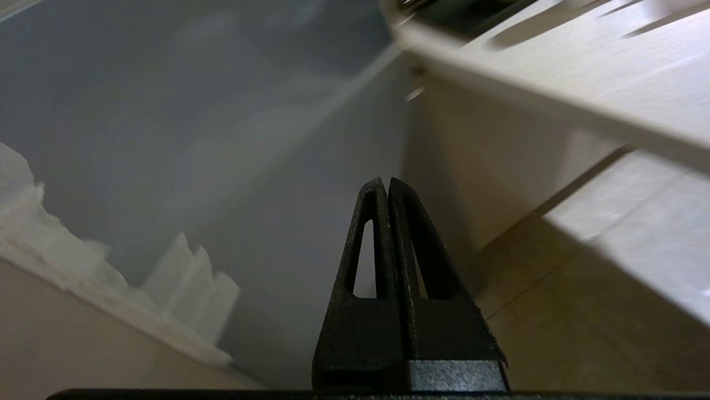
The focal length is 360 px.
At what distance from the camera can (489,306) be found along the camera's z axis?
1197 mm

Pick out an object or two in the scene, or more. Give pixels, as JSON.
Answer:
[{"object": "compartment door", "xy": [222, 139]}]

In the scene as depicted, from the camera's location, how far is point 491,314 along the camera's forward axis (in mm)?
1184
